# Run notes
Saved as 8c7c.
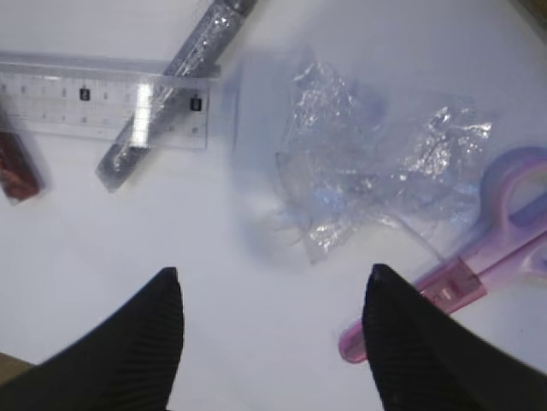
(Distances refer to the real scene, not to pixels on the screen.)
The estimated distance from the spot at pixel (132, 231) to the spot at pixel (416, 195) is 5.3 inches.
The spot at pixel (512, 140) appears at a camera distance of 6.5 inches.
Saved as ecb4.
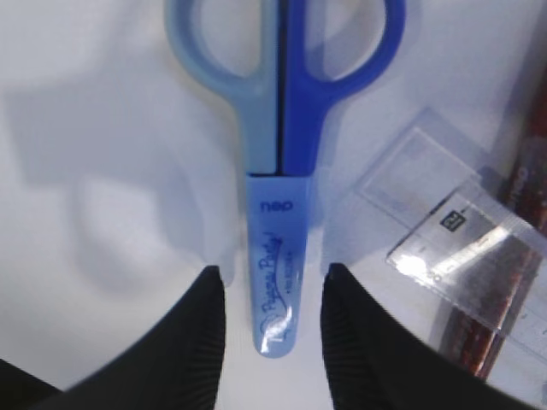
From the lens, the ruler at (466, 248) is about 4.3 inches away.
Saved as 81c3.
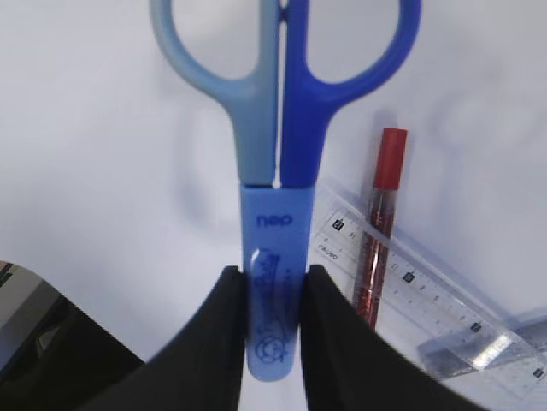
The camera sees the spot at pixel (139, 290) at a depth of 9.8 inches.
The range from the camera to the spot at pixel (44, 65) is 8.7 inches.
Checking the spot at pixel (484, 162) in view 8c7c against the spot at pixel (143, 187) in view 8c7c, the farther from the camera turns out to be the spot at pixel (143, 187) in view 8c7c.
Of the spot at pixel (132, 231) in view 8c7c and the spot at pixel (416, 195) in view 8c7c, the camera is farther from the spot at pixel (132, 231) in view 8c7c.
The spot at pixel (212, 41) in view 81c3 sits 8.6 inches from the camera.
